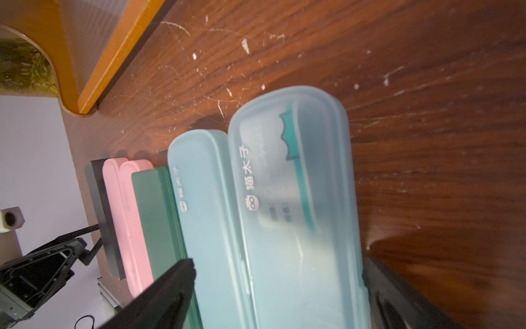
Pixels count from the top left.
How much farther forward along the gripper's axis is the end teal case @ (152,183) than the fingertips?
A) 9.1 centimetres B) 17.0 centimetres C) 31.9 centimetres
A) 9.1 centimetres
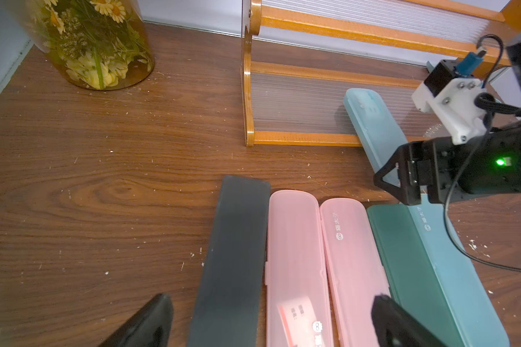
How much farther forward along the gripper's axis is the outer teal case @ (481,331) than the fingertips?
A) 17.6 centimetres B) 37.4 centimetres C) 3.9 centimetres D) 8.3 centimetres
D) 8.3 centimetres
